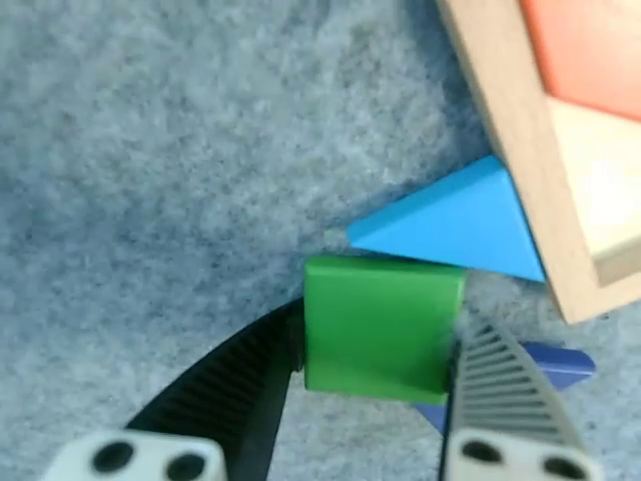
Operator: How wide should I open the fingers to get around the green square?
Robot: I'd say 3.4 cm.
Operator: Could you estimate how far the light blue triangle is from the camera?
Robot: It's roughly 9.5 cm from the lens.
Operator: What is the depth value of the green square?
Robot: Roughly 10.5 cm from the viewpoint.
